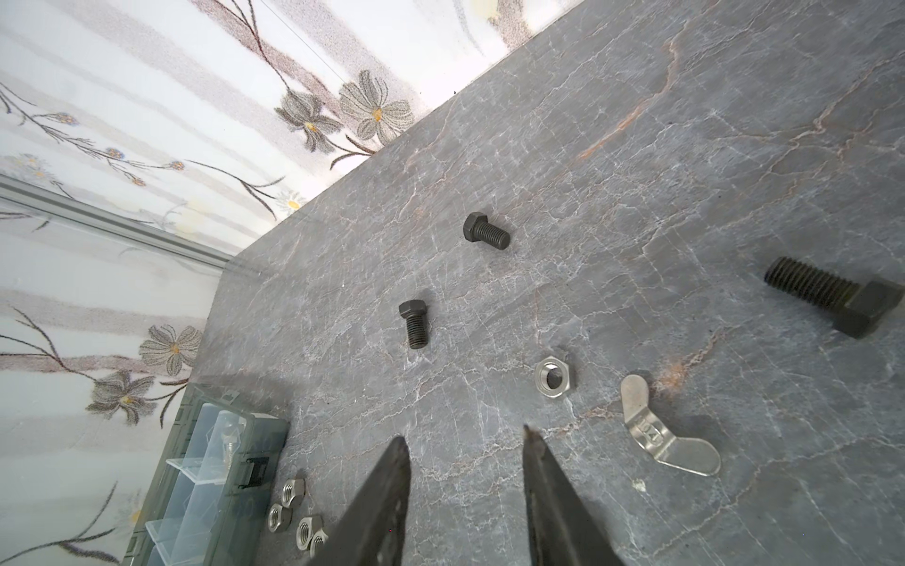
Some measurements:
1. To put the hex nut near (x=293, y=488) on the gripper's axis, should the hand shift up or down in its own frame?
down
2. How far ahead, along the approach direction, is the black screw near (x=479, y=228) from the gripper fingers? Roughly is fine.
0.21 meters
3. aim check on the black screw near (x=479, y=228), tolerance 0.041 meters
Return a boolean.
true
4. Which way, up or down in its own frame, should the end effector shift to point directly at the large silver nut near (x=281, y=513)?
down
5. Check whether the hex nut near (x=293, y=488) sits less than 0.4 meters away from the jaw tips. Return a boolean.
true
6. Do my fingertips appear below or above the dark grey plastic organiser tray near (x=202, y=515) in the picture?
above
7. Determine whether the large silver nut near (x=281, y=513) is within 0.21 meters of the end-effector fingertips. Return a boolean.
false
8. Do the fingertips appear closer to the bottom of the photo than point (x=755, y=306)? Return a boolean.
true
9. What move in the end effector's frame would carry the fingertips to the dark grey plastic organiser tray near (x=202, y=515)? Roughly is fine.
0.29 meters to the left, 0.31 meters down, 0.15 meters forward
